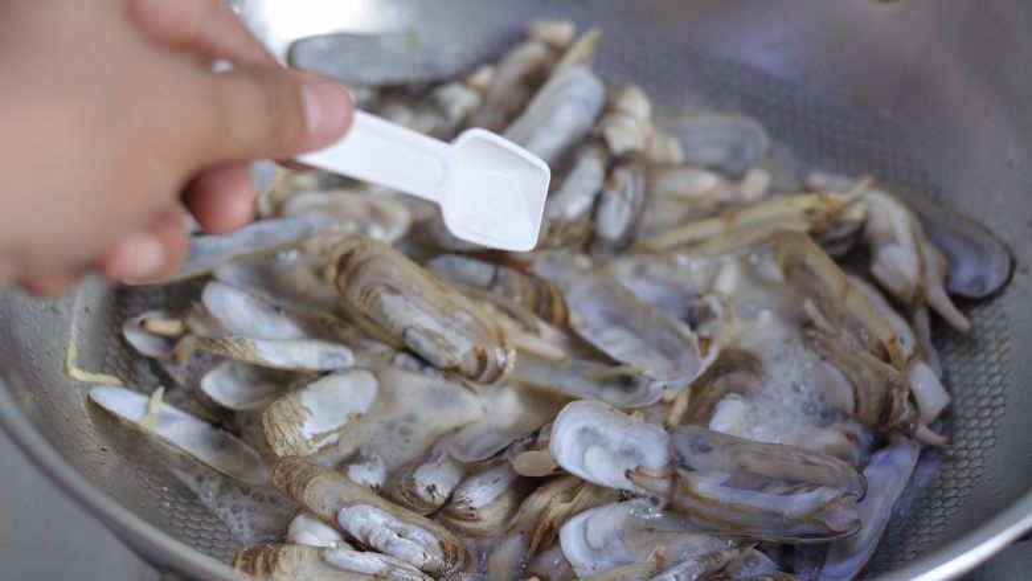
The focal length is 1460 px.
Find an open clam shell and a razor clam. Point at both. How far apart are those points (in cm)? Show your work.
Open clam shell: pixel (185, 434), depth ≈ 33.0 cm
Razor clam: pixel (711, 475), depth ≈ 30.7 cm
Gap across the image ≈ 11.6 cm
Depth gap = 33.0 - 30.7 = 2.3 cm
Total distance = √(gap across the image² + depth gap²) = √(11.6² + 2.3²) = 11.8 cm
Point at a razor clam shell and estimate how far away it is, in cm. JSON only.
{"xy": [752, 503], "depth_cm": 30.3}
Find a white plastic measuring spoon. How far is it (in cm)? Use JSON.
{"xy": [449, 178], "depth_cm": 29.0}
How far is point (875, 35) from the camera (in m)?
0.417
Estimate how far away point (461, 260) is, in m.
0.373
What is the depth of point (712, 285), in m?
0.374
